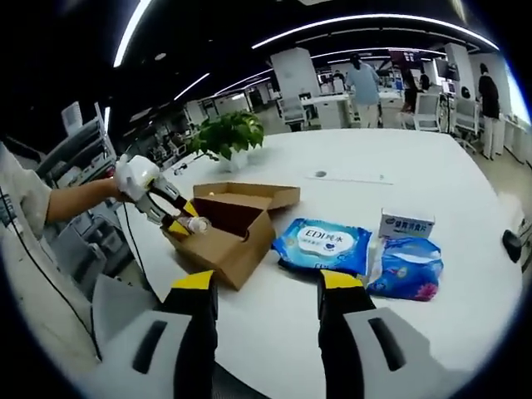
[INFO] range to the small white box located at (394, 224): 0.268 meters
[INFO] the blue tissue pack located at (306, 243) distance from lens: 0.308 meters
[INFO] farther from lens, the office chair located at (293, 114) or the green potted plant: the office chair
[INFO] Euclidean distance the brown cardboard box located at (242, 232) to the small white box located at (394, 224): 0.362 meters
